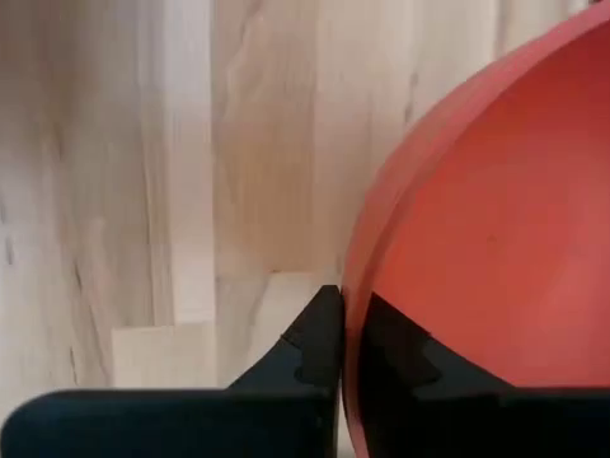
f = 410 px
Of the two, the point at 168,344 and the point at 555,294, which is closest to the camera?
The point at 555,294

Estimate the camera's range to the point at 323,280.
Around 19.8 centimeters

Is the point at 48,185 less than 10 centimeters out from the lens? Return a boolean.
False

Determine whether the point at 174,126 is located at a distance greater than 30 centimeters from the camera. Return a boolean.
False

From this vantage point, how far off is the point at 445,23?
Around 18.8 centimeters

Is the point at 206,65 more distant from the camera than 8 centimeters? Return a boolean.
True

